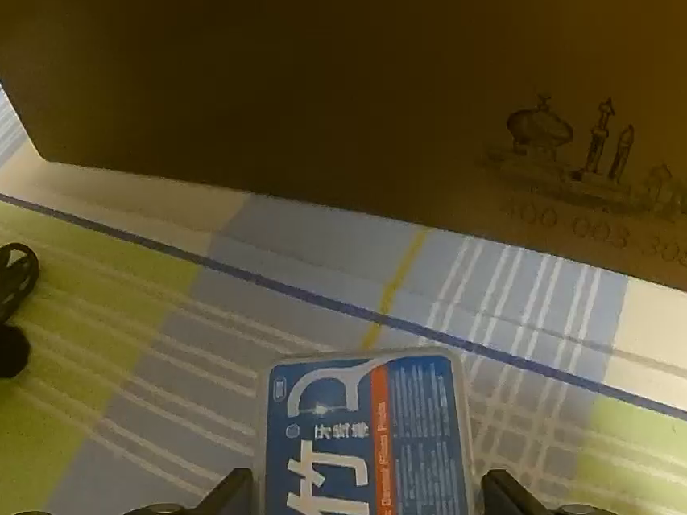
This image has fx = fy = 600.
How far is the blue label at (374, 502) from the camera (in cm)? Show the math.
Actual size ~ 4.3 cm
Opposite edges: (262, 509), (467, 498)
Size in pixels = sqrt((467 - 262)**2 + (509 - 498)**2) = 205 px
Depth = focal length * actual size / size in pixels = 600 * 4.3 / 205 = 12.6 cm
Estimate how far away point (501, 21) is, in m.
0.134
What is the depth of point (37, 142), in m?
0.245
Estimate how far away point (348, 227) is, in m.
0.219
